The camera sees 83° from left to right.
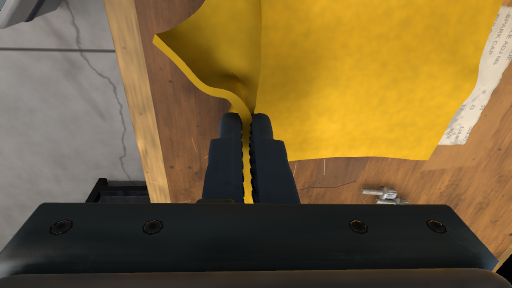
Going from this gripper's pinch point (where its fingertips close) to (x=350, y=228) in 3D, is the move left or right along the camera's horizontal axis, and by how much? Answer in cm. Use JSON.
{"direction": "right", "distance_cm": 3.0}

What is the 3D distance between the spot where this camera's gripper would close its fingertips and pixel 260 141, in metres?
0.033

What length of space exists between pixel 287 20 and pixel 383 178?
189 millimetres

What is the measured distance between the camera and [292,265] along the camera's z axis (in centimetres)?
6.3

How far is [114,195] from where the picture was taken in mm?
1142

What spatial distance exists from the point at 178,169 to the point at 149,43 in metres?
0.118

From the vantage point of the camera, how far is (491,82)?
0.797 feet

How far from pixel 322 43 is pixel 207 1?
94mm

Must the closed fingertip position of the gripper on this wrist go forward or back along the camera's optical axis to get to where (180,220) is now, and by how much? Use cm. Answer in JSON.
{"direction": "back", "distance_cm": 9.2}

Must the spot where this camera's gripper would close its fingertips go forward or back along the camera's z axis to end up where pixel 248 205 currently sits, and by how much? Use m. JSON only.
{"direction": "back", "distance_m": 0.086}

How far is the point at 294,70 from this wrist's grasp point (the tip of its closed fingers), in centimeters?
8.4

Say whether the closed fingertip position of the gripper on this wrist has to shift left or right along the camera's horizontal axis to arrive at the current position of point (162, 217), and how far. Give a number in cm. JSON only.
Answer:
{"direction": "left", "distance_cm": 1.7}

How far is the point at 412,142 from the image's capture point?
0.266 metres

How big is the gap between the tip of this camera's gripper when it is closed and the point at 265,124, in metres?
0.021

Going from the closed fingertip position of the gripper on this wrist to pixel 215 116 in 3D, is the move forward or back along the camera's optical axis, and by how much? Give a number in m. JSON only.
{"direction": "forward", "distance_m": 0.083}

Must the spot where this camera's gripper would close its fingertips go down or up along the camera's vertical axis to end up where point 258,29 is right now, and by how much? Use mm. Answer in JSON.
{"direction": "up", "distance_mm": 53}

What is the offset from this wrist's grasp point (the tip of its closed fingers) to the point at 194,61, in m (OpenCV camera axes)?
(-0.026, -0.034, -0.013)

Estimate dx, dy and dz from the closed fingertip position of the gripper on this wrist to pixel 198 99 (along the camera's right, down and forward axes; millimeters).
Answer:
(-41, -28, 73)

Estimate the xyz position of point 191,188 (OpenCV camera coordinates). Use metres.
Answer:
(-0.065, 0.045, 0.291)

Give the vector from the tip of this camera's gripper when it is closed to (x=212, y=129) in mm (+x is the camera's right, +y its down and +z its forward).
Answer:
(-32, -4, 90)
